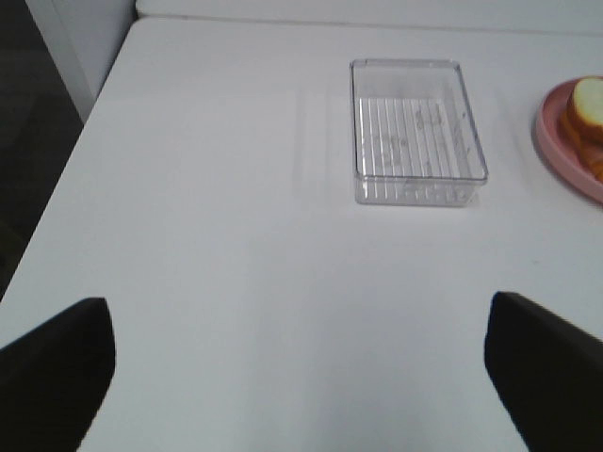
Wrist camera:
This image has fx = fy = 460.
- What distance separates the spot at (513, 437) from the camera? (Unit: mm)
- 364 mm
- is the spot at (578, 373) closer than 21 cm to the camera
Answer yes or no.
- yes
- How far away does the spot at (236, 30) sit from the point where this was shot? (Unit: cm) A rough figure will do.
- 70 cm
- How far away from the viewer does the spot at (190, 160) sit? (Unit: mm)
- 538 mm
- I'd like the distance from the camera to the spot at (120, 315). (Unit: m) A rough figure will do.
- 0.42 m
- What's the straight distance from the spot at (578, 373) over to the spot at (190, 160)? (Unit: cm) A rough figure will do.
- 49 cm
